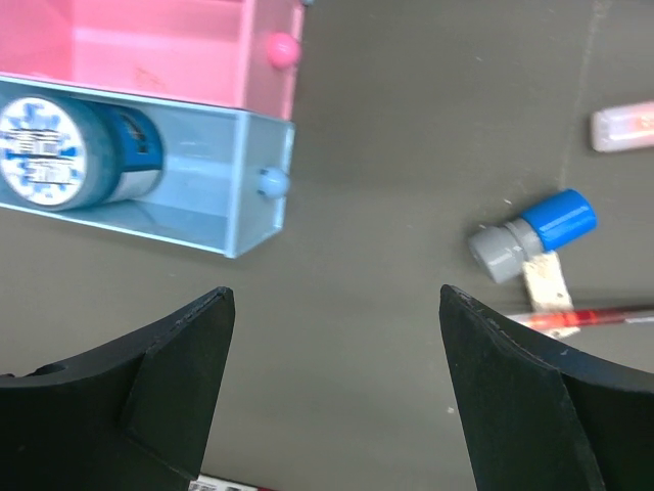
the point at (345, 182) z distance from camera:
262 mm
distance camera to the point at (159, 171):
276 mm
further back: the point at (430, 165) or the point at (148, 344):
The point at (430, 165)
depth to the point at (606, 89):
223 mm
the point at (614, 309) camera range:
241 mm
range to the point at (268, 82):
216 mm
